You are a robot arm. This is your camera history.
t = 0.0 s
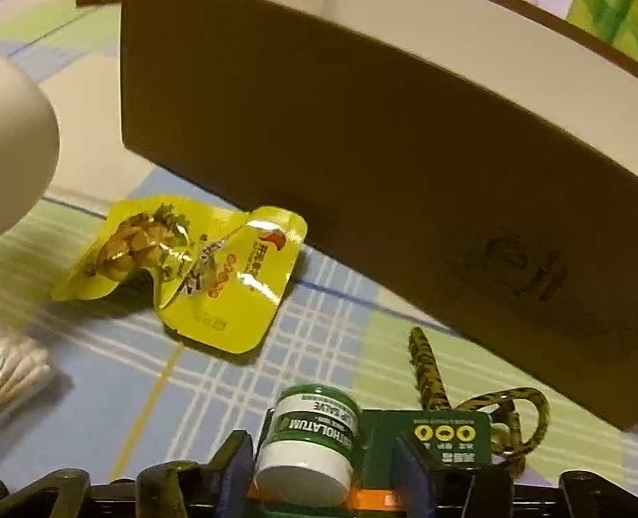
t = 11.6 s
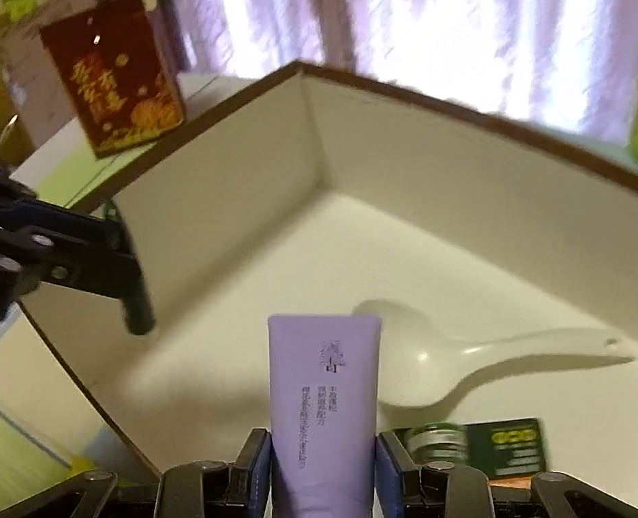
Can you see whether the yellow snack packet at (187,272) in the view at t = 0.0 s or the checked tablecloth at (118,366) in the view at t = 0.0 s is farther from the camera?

yellow snack packet

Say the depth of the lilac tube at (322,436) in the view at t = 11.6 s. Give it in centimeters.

12.4

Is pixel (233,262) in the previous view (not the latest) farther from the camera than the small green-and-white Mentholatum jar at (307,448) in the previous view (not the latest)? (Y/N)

Y

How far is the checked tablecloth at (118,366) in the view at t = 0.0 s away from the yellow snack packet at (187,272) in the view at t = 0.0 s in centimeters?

5.4

